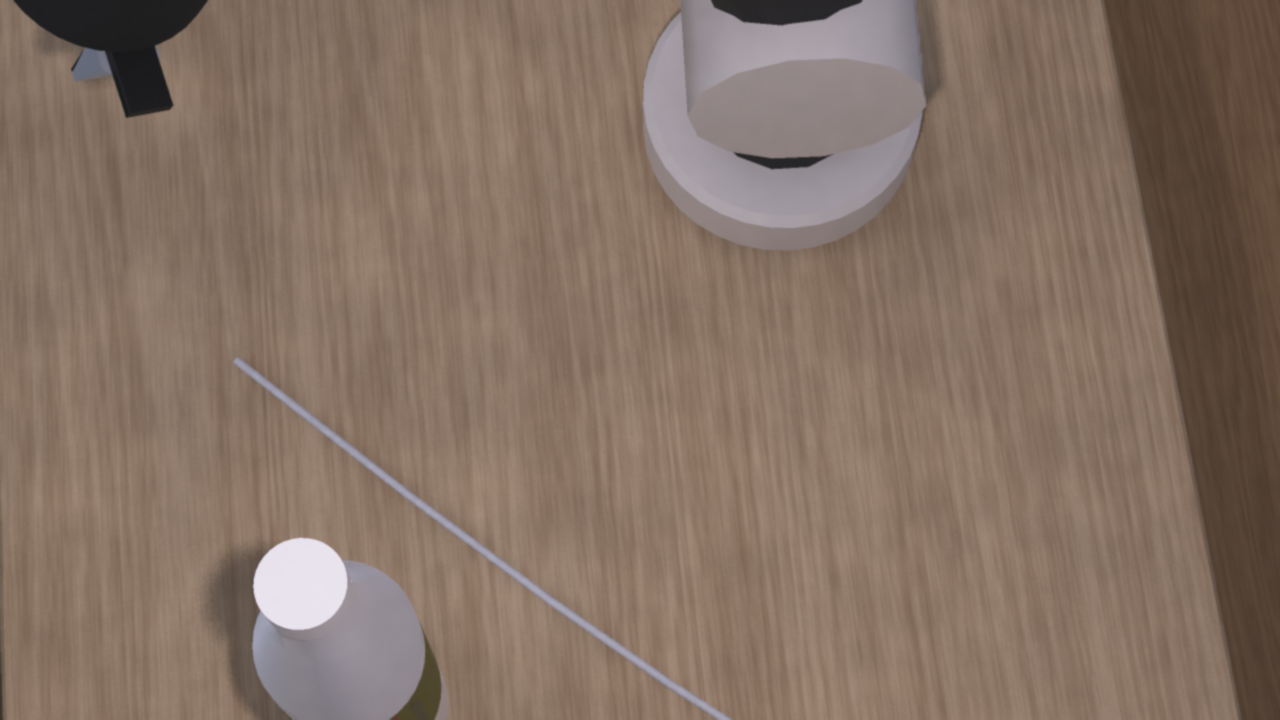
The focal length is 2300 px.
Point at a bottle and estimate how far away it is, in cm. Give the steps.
Location: (341, 640)
Endpoints: (254, 629), (422, 629)
Span in pixels = 422 - 254 = 168 px
Actual span ≈ 5.9 cm
Distance from the camera = focal length * actual span / span in pixels = 2300 * 5.9 / 168 = 80.8 cm
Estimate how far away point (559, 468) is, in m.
0.991
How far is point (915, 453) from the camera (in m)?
0.994
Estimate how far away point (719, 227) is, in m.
1.010
